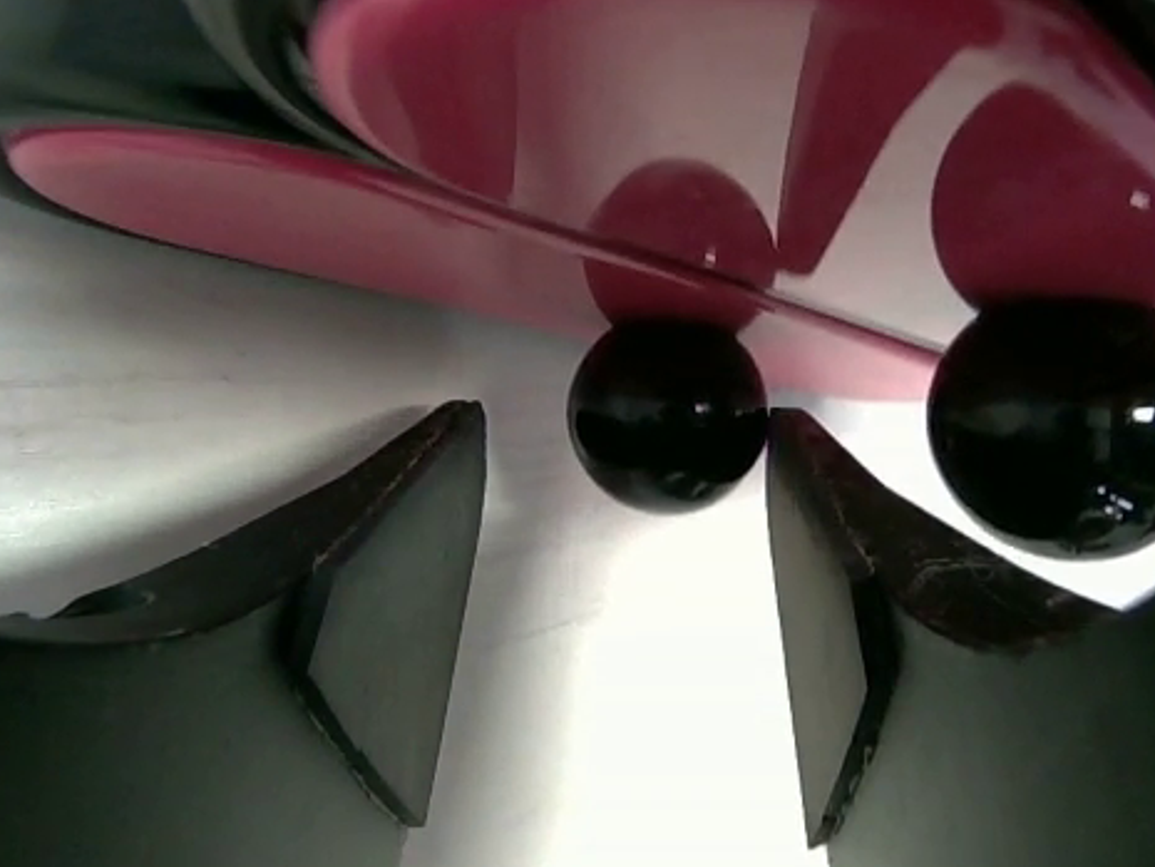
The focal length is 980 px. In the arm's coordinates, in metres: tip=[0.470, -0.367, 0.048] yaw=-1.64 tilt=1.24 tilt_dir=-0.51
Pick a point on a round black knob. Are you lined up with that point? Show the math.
Round black knob: at (1069, 406)
Going straight down, the gripper lands at: (621, 427)
Error right in the picture ≈ -0.008 m, after correcting for the viewing angle (in raw pixels, the point is right of the landing spot)
Error up in the picture ≈ 0.001 m
Picture right, in the arm's axes = (cos(yaw), sin(yaw)) = (cos(-1.64), sin(-1.64)) = (-0.069, -0.998)
Picture up, in the arm's axes = (-sin(yaw), cos(yaw)) = (0.998, -0.069)
Move = error right · picture right + error up · picture up = -0.008 · (-0.069, -0.998) + 0.001 · (0.998, -0.069) = (0.002, 0.008) m
New position = tip + move = (0.470, -0.367) + (0.002, 0.008) = (0.472, -0.359) m
Length of the move = √(0.002² + 0.008²) = 0.008 m
Lined up (within 0.02 m)? 0.008 < 0.02, so yes
